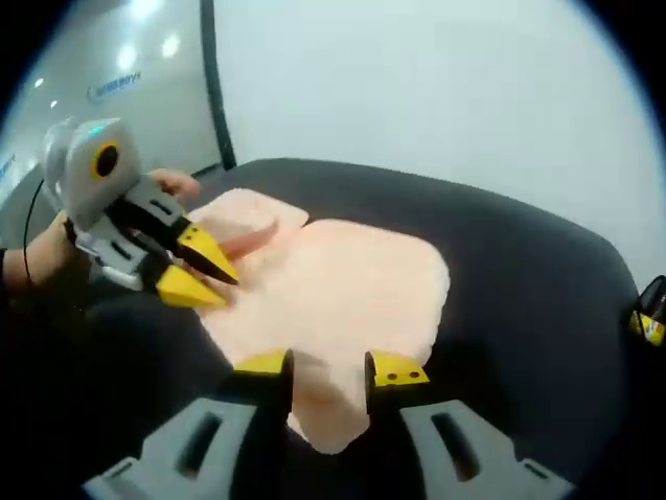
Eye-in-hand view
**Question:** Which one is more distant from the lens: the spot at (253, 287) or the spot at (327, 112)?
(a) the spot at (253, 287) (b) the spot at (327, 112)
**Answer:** b

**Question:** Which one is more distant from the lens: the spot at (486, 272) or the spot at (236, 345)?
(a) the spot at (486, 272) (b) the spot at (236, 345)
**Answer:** a

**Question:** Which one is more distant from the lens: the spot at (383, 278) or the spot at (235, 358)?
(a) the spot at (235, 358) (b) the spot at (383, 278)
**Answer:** b

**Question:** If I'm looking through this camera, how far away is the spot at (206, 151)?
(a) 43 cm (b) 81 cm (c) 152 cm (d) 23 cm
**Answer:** b

